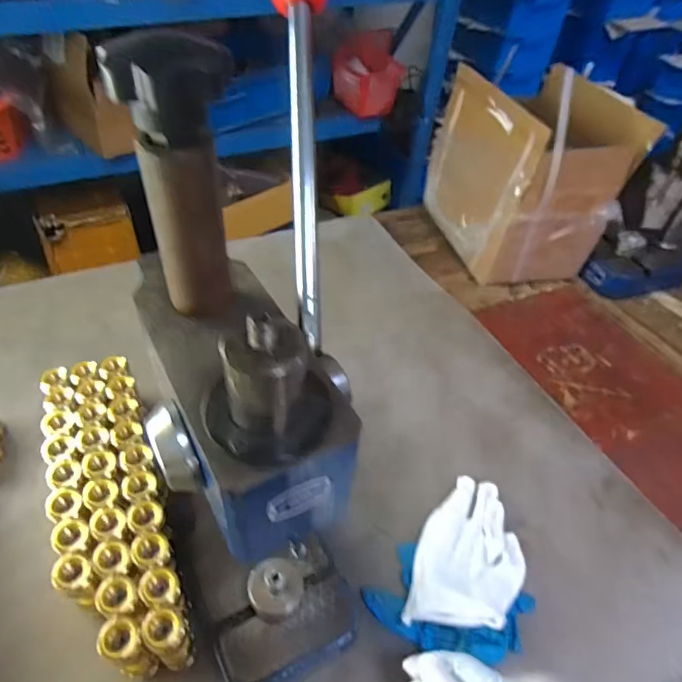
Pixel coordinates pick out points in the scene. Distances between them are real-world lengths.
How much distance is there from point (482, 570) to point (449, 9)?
1.274 meters

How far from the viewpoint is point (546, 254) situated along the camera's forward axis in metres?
0.806

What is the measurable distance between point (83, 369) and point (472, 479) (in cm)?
44.9

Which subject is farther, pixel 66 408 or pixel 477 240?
pixel 477 240

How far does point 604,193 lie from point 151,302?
71.1cm

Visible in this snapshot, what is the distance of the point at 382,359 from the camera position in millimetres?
648

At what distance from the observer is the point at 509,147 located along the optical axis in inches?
29.22

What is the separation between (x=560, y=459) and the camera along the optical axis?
0.568 metres

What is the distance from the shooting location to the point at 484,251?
2.665 feet

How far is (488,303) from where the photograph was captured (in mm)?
780

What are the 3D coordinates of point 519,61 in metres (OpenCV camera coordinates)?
(0.563, -0.889, 1.700)

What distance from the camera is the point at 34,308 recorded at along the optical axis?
63.5 cm

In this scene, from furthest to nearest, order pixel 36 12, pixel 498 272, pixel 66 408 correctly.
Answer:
pixel 36 12 > pixel 498 272 > pixel 66 408

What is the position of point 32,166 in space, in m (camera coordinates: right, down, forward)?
(-0.740, -0.414, 1.122)

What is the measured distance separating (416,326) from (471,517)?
0.289 m

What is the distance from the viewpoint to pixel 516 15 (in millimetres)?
1619

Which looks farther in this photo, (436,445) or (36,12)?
(36,12)

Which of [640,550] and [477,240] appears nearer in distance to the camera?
[640,550]

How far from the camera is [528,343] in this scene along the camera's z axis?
0.710m

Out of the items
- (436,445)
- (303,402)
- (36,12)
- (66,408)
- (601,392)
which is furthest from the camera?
(36,12)

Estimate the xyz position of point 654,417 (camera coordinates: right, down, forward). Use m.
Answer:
(0.385, 0.098, 0.630)

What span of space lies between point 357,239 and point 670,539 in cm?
58.0

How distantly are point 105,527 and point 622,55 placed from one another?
2.271 meters
